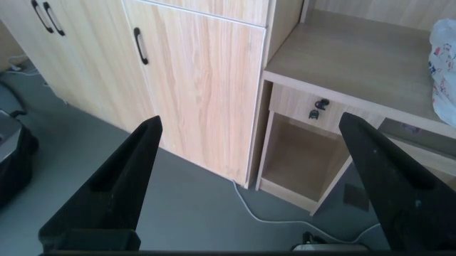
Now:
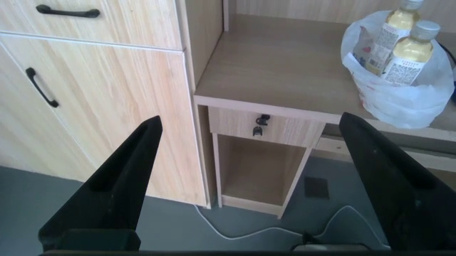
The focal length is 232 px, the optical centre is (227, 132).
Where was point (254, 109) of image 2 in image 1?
[316, 92]
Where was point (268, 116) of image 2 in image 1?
[328, 102]
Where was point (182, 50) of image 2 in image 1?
[264, 26]
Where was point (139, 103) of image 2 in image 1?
[214, 71]
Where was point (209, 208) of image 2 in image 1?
[246, 187]
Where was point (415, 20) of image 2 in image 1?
out of view
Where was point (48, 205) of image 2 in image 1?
[113, 151]
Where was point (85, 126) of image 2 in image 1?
[163, 86]
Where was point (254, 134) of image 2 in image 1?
[310, 117]
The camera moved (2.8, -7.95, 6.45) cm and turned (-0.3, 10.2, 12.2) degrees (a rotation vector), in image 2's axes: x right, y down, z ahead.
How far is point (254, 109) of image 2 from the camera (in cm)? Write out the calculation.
Same point in image 1: (316, 92)
Lens distortion: small
Without the rotation = (316, 92) rotated by (0.3, -10.2, -12.2) degrees = (262, 80)
Shift in y = 80 - 109 = -29 px
Pixels from centre = 80 - 132 = -52 px
Depth = (focal length * move down - pixels from centre * move ahead) / shift = (232 * (-7.95) - (-52) * 6.45) / (-29) = (-1844.4 - (-335.4)) / (-29) = -1509 / (-29) = 52.0 cm
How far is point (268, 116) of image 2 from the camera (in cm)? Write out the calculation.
Same point in image 1: (328, 102)
Lens distortion: small
Without the rotation = (328, 102) rotated by (0.3, -10.2, -12.2) degrees = (274, 87)
Shift in y = 87 - 116 = -29 px
Pixels from centre = 87 - 132 = -45 px
Depth = (focal length * move down - pixels from centre * move ahead) / shift = (232 * (-7.95) - (-45) * 6.45) / (-29) = (-1844.4 - (-290.25)) / (-29) = -1554.15 / (-29) = 53.6 cm
